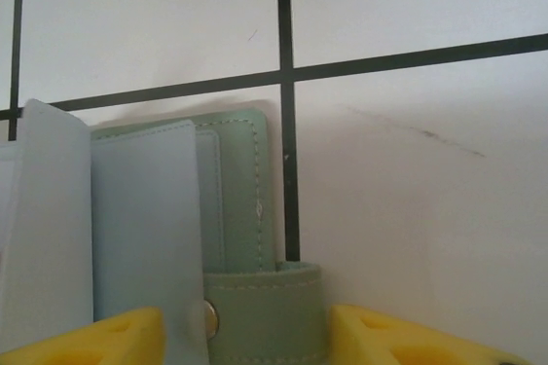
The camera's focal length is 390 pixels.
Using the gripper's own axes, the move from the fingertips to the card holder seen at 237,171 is 0 cm left, 3 cm up and 3 cm forward.
